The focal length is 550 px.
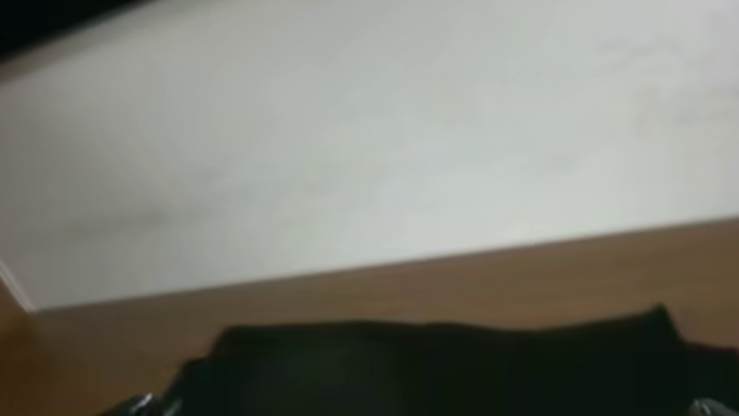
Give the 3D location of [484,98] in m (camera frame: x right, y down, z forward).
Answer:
(0.125, -0.117, 0.587)

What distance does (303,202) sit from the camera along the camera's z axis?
73.0 cm

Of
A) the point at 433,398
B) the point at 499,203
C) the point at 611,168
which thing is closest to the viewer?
the point at 433,398

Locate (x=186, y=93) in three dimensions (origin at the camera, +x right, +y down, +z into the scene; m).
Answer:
(-0.226, -0.142, 0.715)

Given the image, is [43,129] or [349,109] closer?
[349,109]

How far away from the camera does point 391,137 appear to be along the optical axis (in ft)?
2.118

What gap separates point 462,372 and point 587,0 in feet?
1.201

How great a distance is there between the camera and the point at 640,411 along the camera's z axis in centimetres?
35.5

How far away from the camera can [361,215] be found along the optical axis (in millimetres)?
709

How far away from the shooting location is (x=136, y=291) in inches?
36.38

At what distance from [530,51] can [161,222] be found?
0.573 m

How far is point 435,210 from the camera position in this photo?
2.193ft

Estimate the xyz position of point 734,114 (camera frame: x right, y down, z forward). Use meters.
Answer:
(0.359, -0.093, 0.507)

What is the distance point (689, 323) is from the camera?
1.402 ft

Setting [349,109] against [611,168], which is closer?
[611,168]

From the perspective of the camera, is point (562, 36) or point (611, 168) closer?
point (562, 36)

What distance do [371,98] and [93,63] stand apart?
376mm

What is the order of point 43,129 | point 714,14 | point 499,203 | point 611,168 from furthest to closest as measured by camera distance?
point 43,129, point 499,203, point 611,168, point 714,14

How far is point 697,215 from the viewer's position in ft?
1.843

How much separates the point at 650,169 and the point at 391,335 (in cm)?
32.3

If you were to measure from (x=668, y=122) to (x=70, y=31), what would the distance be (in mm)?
737

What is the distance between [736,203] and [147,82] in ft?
2.317

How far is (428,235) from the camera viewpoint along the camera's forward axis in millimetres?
689
